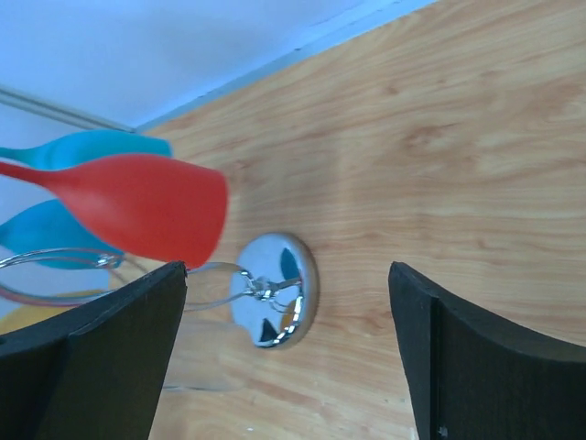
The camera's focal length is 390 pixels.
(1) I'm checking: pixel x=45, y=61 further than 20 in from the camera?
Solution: Yes
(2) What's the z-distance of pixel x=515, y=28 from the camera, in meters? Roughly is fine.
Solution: Approximately 0.34 m.
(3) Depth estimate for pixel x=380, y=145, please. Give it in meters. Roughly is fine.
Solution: I'd say 0.43 m.
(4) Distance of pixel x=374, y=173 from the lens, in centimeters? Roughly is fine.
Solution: The camera is 43 cm from pixel x=374, y=173.
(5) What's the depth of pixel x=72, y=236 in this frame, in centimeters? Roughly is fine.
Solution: Maybe 38 cm.
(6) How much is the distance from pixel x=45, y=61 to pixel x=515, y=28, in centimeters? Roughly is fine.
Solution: That's roughly 72 cm.
